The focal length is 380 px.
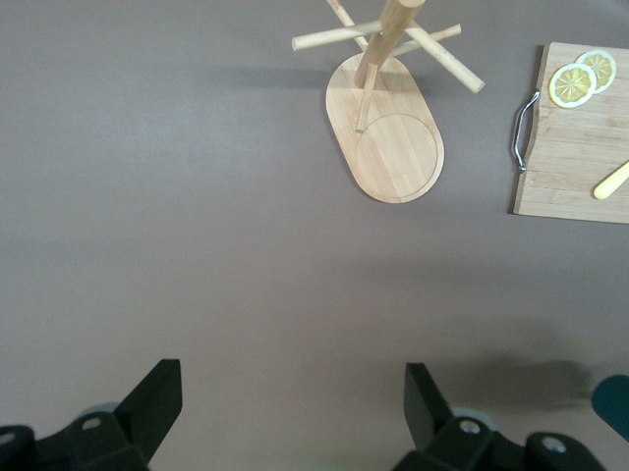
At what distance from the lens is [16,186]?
569 millimetres

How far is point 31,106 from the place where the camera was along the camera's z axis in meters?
0.548

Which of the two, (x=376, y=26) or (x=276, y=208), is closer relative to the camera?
(x=376, y=26)

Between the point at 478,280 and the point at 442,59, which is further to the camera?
the point at 478,280

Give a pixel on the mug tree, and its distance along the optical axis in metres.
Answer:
(384, 137), 0.550 metres

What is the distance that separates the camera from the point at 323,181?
569 mm

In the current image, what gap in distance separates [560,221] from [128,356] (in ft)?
2.363

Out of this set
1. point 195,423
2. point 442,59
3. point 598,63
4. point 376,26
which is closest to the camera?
point 442,59

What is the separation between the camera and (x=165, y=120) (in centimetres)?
55.2

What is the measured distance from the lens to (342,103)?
540mm

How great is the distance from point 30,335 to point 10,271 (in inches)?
4.28

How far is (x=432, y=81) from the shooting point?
54.3 centimetres

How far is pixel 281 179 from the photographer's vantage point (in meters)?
0.568

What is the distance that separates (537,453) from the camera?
0.093 meters

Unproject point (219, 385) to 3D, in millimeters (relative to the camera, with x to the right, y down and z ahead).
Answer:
(-163, 242, 631)

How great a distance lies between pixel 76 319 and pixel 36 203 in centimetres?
19.1

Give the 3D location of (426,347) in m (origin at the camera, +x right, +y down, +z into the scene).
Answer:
(0.177, 0.177, 0.619)

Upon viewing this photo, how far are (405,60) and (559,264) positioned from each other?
39.4 cm
